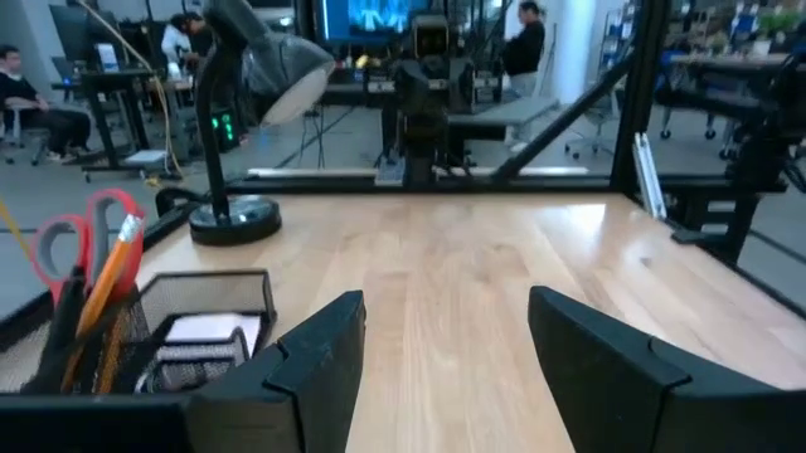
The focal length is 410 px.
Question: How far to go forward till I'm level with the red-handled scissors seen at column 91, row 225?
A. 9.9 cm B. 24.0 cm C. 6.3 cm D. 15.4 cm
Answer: D

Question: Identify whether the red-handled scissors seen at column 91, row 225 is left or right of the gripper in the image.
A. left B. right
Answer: A

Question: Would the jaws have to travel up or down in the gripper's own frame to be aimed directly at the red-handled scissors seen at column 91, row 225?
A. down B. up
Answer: A

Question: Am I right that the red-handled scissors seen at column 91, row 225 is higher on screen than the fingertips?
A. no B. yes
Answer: B

